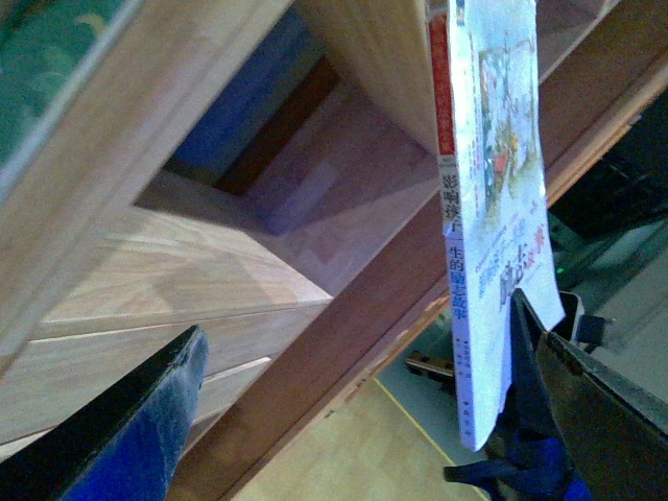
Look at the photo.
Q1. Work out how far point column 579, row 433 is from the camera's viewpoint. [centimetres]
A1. That's 8.7 centimetres.

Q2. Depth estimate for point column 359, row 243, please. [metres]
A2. The depth is 0.783 metres.

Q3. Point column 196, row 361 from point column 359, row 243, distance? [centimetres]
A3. Just about 69.3 centimetres.

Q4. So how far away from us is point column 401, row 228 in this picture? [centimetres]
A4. Looks like 79.7 centimetres.

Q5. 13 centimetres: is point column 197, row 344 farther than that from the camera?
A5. nope

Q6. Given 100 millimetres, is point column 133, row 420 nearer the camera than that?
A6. yep

